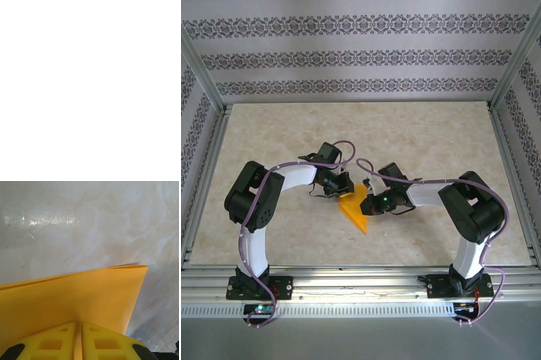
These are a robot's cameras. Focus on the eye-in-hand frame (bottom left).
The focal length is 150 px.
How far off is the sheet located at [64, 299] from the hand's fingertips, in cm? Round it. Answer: 3 centimeters away.
